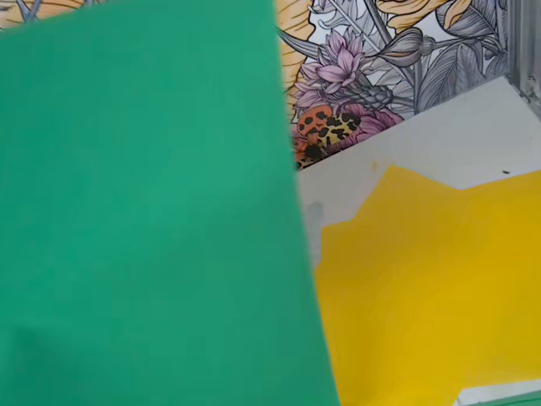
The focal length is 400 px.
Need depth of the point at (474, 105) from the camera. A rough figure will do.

51 centimetres

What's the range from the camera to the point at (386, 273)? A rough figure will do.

43 centimetres

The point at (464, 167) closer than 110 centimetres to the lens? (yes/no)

yes

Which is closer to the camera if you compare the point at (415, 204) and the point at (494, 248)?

the point at (494, 248)

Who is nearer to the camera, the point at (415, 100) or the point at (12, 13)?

the point at (12, 13)

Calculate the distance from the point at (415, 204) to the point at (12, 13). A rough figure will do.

46 centimetres

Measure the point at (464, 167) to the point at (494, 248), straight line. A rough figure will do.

11 centimetres

